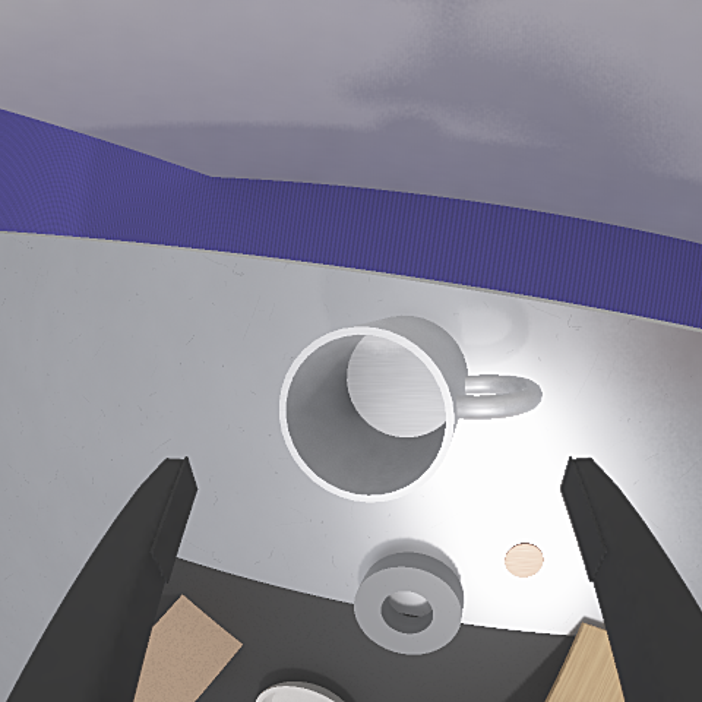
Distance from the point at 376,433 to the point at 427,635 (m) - 0.131 m
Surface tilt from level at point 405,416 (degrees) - 0 deg
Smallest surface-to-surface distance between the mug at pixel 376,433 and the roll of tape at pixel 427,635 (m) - 0.072 m
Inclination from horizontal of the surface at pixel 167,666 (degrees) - 52 deg
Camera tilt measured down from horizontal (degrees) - 73 deg
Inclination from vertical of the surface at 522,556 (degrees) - 90 deg
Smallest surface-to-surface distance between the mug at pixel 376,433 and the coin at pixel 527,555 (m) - 0.083 m
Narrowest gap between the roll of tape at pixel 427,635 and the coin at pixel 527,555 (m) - 0.030 m
